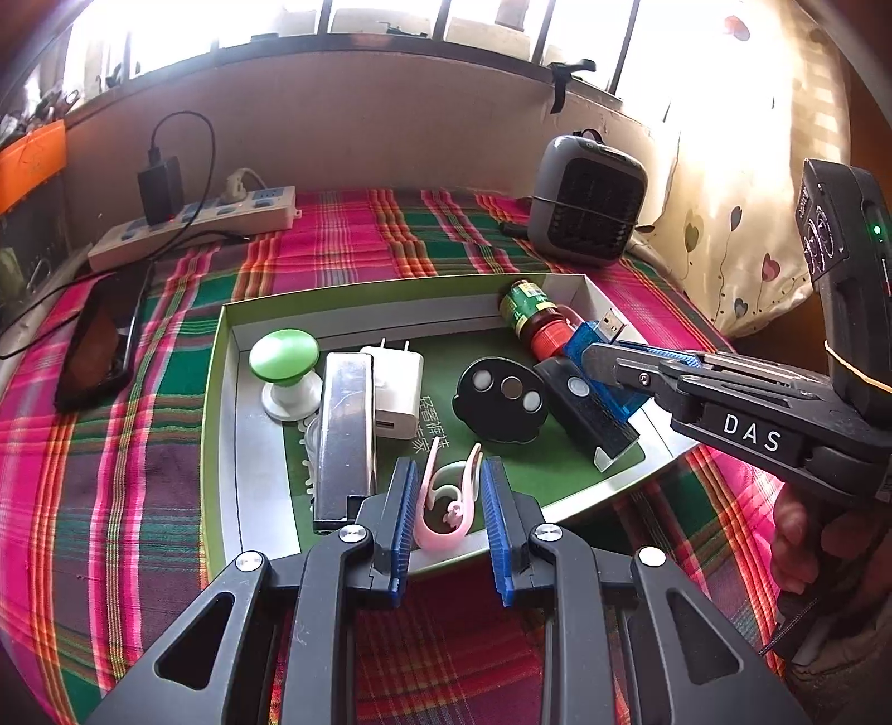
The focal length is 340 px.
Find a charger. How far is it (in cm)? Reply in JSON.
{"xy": [396, 390], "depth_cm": 15.1}
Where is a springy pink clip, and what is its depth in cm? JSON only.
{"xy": [449, 508], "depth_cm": 12.2}
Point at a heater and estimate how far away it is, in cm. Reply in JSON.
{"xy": [586, 198], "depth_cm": 27.8}
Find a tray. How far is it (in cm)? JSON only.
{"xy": [223, 390], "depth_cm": 13.8}
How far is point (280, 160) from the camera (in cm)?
32.3
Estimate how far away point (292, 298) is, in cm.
16.9
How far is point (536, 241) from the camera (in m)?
0.322
